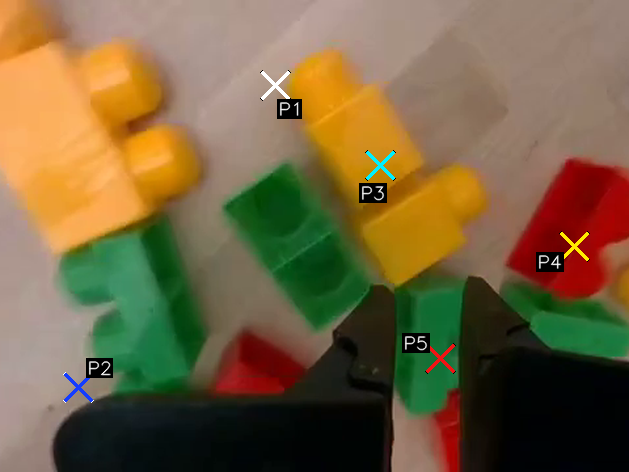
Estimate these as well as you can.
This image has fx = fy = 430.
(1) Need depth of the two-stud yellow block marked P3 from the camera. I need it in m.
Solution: 0.165 metres
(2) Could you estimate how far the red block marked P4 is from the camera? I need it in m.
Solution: 0.183 metres
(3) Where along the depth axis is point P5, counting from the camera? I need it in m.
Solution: 0.189 metres
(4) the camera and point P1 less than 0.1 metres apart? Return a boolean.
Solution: false
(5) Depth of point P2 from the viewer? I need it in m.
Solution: 0.204 metres
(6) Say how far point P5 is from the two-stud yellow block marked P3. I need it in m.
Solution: 0.092 metres
